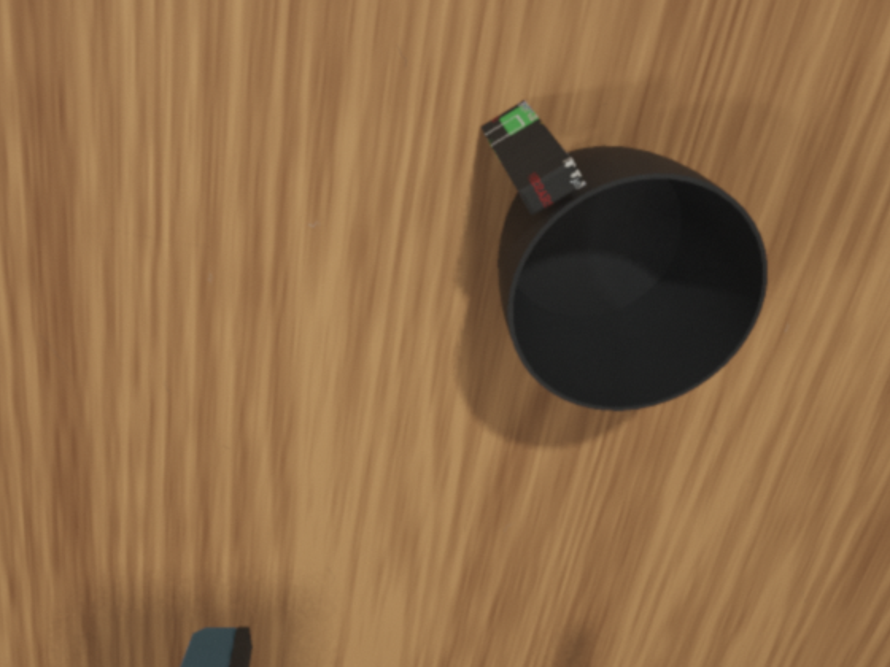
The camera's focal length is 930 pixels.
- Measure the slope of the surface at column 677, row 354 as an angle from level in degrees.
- 85°
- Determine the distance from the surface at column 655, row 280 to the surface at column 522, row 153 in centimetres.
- 7.2 centimetres
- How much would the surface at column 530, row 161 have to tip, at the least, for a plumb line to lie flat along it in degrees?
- 0°
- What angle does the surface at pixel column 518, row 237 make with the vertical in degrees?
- 3°
